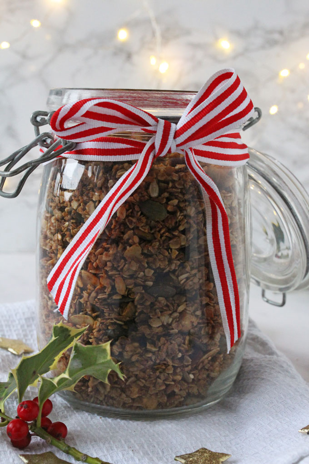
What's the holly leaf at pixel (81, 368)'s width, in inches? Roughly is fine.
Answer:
1 inch
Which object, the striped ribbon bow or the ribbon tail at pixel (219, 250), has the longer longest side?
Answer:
the striped ribbon bow
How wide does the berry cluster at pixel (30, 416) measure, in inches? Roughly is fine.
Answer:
1 inch
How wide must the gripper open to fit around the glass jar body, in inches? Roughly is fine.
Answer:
4 inches
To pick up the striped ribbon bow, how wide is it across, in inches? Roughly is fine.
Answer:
4 inches
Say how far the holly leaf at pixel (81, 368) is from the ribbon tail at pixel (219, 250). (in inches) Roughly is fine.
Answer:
4 inches
